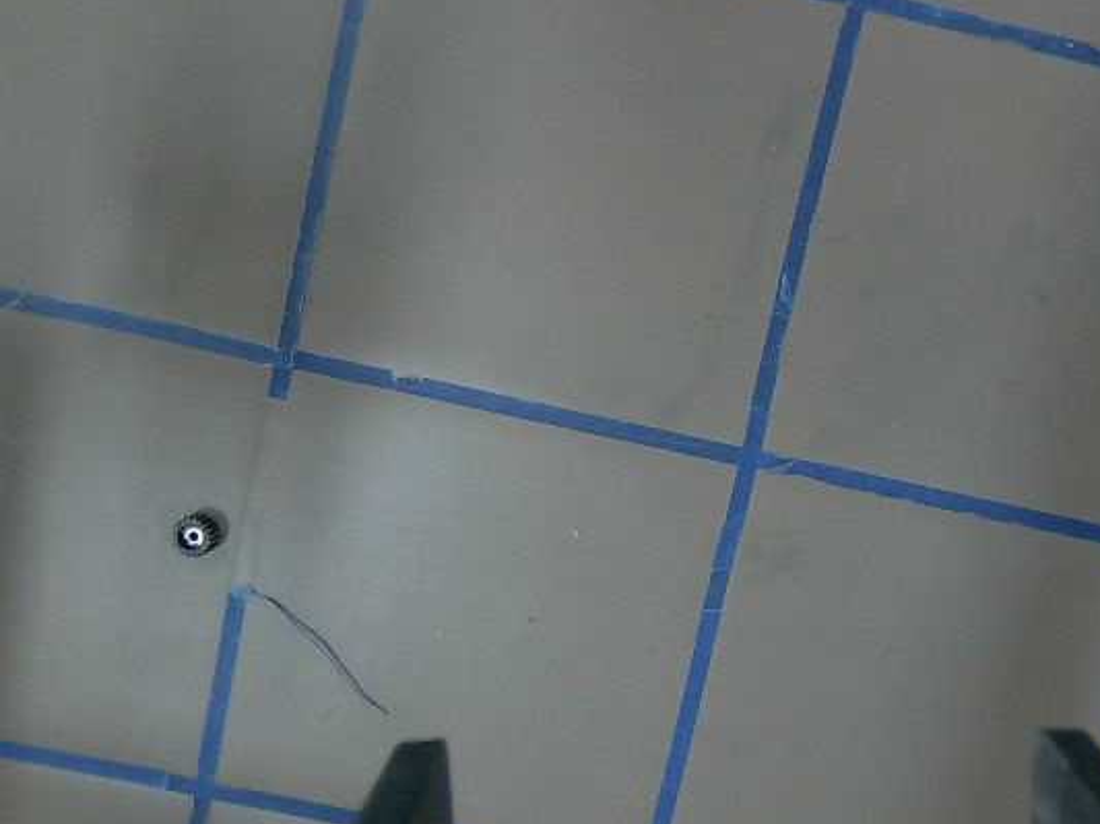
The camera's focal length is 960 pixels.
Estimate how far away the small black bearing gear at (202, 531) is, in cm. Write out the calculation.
Real size ~ 2.5 cm
Opposite edges: (176, 541), (225, 524)
Size in the image = sqrt((225 - 176)**2 + (541 - 524)**2) = 52 px
Distance from the camera = focal length * real size / size in the image = 960 * 2.5 / 52 = 46.2 cm
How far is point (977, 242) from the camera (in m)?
0.495
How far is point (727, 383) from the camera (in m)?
0.501
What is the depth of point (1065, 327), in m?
0.501
